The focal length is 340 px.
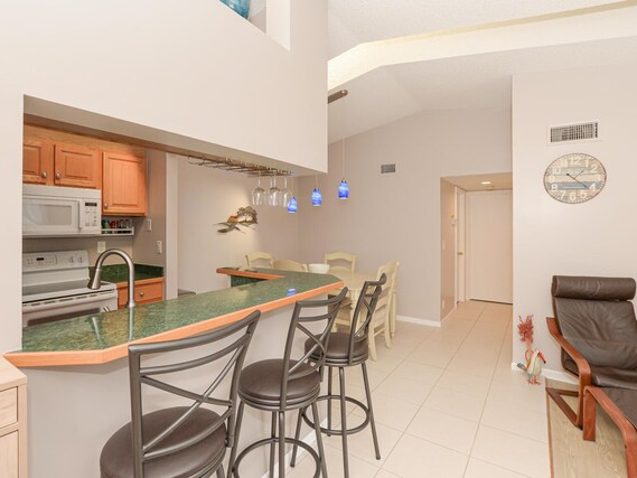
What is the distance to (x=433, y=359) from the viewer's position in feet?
12.6

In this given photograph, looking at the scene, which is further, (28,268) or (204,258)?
(204,258)

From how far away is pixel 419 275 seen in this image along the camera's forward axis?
17.0ft

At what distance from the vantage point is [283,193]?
8.47 feet

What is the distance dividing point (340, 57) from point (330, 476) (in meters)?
3.99

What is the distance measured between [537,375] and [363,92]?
143 inches

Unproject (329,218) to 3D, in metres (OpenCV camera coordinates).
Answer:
(0.19, -0.36, 5.98)

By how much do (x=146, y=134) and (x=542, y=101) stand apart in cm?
366

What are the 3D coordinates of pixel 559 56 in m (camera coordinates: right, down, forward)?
(2.22, -1.68, 3.15)

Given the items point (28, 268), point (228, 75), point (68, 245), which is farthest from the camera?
point (68, 245)

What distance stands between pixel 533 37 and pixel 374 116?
2.22 m

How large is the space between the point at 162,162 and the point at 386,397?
10.8ft

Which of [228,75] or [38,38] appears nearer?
[38,38]

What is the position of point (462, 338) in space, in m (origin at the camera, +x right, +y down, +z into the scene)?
(1.92, 1.33, 4.55)

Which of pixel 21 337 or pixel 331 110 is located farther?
pixel 331 110

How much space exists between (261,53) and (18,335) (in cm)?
176

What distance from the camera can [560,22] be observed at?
3.01 metres

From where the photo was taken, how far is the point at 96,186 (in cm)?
341

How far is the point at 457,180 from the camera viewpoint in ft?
17.1

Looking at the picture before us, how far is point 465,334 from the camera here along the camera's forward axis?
4728mm

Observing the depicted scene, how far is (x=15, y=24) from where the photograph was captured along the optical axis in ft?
3.34

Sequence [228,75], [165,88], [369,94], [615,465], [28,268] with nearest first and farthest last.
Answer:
1. [165,88]
2. [228,75]
3. [615,465]
4. [28,268]
5. [369,94]

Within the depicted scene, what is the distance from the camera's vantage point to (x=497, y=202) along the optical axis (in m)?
6.36
